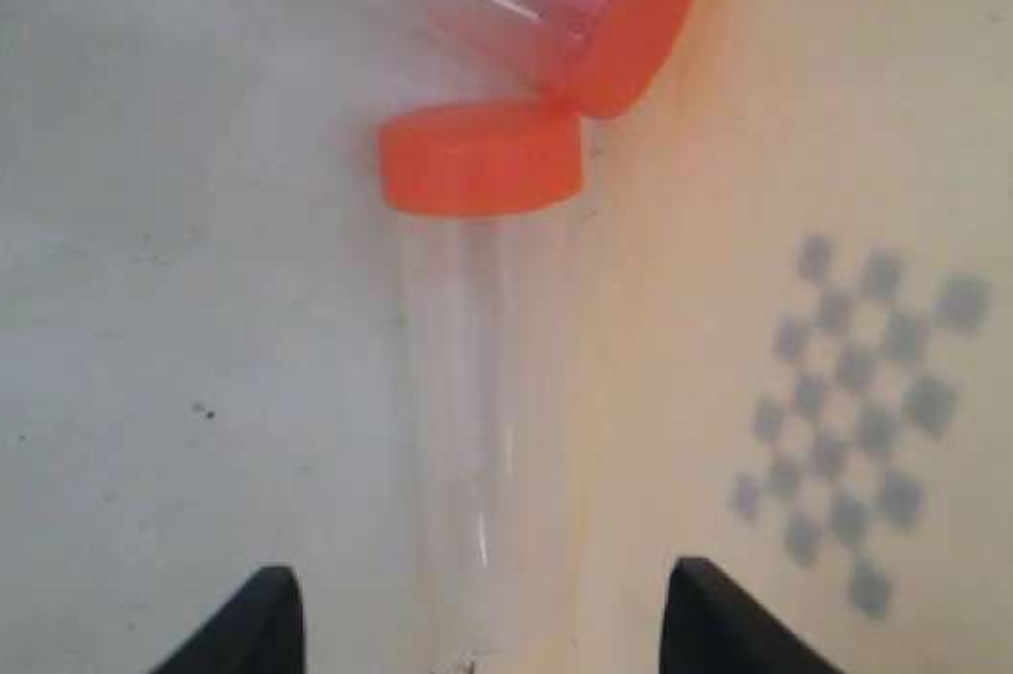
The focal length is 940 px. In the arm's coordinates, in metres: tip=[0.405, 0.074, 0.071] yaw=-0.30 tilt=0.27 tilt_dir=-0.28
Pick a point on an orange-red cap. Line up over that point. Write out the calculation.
Orange-red cap: at (482, 160)
Going straight down, the gripper lands at: (375, 403)
Gap right in the image ≈ 0.017 m
Gap up in the image ≈ 0.051 m
Image right, in the arm's axes = (cos(yaw), sin(yaw)) = (cos(-0.30), sin(-0.30)) = (0.955, -0.296)
Image up, in the arm's axes = (-sin(yaw), cos(yaw)) = (0.296, 0.955)
Move = gap right * image right + gap up * image up = 0.017 * (0.955, -0.296) + 0.051 * (0.296, 0.955) = (0.031, 0.044) m
Target = tip + move = (0.405, 0.074) + (0.031, 0.044) = (0.436, 0.118) m
Length of the move = sqrt(0.031^2 + 0.044^2) = 0.054 m
Lined up already (within 0.02 m)? 0.054 >= 0.02, so no
